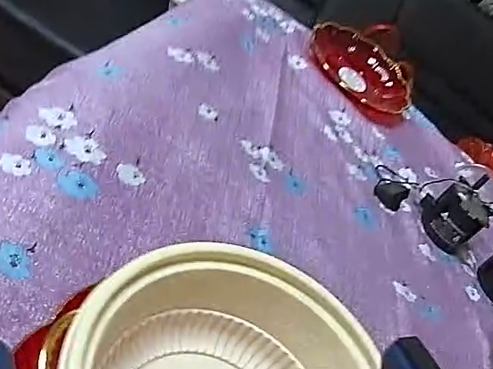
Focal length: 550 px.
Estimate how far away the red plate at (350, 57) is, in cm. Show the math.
Physical span ≈ 15.5 cm
Edges: (329, 23), (411, 100)
Apparent span = √((411 - 329)² + (100 - 23)²) = 112 px
Distance from the camera = focal length · physical span / apparent span = 550 · 15.5 / 112 = 76.1 cm
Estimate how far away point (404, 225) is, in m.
0.534
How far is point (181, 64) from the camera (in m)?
0.497
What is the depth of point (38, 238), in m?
0.297
